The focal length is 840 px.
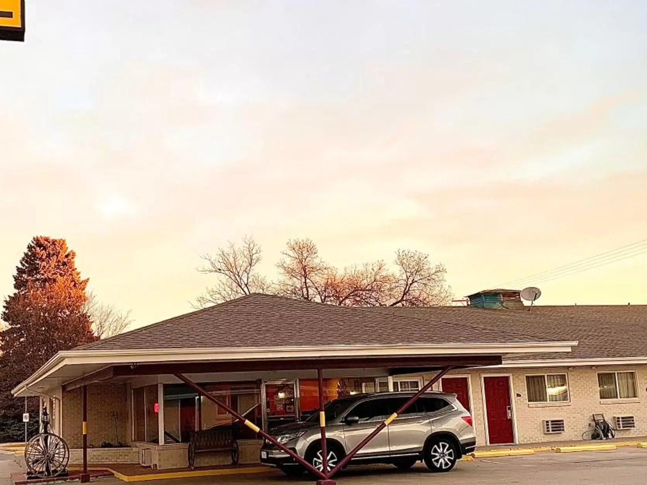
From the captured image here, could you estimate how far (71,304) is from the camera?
59.1 m

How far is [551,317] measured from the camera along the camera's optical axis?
3398 cm

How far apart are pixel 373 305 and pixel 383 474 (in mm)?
38066

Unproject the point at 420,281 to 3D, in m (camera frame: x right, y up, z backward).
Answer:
(6.56, -2.66, -58.14)

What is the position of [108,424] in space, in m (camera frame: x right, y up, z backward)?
(-6.88, -5.85, -26.47)

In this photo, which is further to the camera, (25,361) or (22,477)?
(25,361)

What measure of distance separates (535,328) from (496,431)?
4440 mm

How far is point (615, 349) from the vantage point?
96.9 ft

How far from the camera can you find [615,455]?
22327 millimetres

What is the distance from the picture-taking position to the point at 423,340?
1764 cm

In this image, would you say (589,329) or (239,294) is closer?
(589,329)

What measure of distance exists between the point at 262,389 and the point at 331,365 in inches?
178

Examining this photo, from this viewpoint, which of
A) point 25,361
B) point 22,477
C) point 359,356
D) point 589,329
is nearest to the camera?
point 359,356

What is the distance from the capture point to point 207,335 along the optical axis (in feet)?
54.1

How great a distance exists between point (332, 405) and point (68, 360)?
693 centimetres

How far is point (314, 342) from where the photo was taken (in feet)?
54.8

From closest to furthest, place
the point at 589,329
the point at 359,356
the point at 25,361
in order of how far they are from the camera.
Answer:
the point at 359,356, the point at 589,329, the point at 25,361

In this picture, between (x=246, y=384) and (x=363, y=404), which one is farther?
(x=246, y=384)

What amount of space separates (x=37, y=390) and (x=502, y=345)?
65.6 feet

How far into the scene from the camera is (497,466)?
20137 mm

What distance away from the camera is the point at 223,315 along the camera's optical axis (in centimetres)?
1914

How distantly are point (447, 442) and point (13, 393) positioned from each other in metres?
16.8

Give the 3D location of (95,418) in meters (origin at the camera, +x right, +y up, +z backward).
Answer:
(-7.27, -5.62, -26.32)
